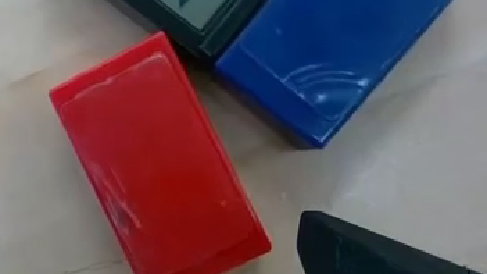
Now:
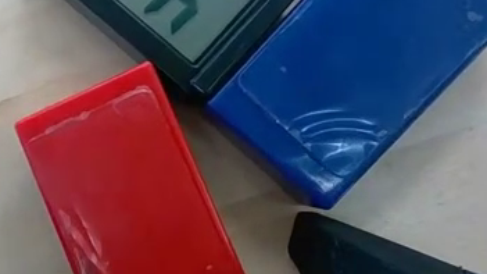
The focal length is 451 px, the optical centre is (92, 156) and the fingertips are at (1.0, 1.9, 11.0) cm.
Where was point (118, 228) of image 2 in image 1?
[142, 175]
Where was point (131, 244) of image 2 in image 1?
[154, 188]
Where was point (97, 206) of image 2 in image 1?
[124, 157]
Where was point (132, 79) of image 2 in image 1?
[149, 47]
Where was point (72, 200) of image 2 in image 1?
[102, 154]
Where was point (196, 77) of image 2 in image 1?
[203, 42]
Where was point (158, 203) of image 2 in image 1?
[176, 152]
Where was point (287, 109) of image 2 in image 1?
[283, 65]
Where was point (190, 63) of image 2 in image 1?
[198, 30]
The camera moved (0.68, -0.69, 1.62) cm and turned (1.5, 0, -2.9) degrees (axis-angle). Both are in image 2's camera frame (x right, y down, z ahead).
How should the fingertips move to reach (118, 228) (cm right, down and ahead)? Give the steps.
In image 1: (142, 175)
Lens distortion: small
Corrected for the turn = (142, 175) rotated by (-1.5, 0, 2.9) degrees = (141, 189)
Parallax in y = 189 - 228 = -39 px
Pixels from centre = 189 - 156 = 33 px
Depth = (focal length * move down - pixels from centre * move ahead) / parallax = (451 * (-0.69) - 33 * 1.62) / (-39) = (-311.19 - 53.46) / (-39) = -364.65 / (-39) = 9.3 cm
Right of the camera = (x - centre x) * depth / focal length = (118 - 92) * 9.3 / 451 = 0.5 cm
Down from the camera = (y - centre y) * depth / focal length = (228 - 156) * 9.3 / 451 = 1.5 cm
Offset = (right, down, depth) - fingertips = (0.5, 1.5, 9.3) - (1.0, 1.9, 11.0) = (-0.5, -0.4, -1.7) cm
If I closed now, would that point be between the fingertips? yes
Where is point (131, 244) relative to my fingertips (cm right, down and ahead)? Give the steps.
In image 1: (154, 188)
Lens distortion: small
Corrected for the turn = (154, 188) rotated by (-1.5, 0, 2.9) degrees = (152, 203)
Parallax in y = 203 - 244 = -41 px
Pixels from centre = 203 - 156 = 47 px
Depth = (focal length * move down - pixels from centre * move ahead) / parallax = (451 * (-0.69) - 47 * 1.62) / (-41) = (-311.19 - 76.14) / (-41) = -387.33 / (-41) = 9.4 cm
Right of the camera = (x - centre x) * depth / focal length = (131 - 92) * 9.4 / 451 = 0.8 cm
Down from the camera = (y - centre y) * depth / focal length = (244 - 156) * 9.4 / 451 = 1.8 cm
Offset = (right, down, depth) - fingertips = (0.8, 1.8, 9.4) - (1.0, 1.9, 11.0) = (-0.2, -0.1, -1.6) cm
If I closed now, would that point be between the fingertips? yes
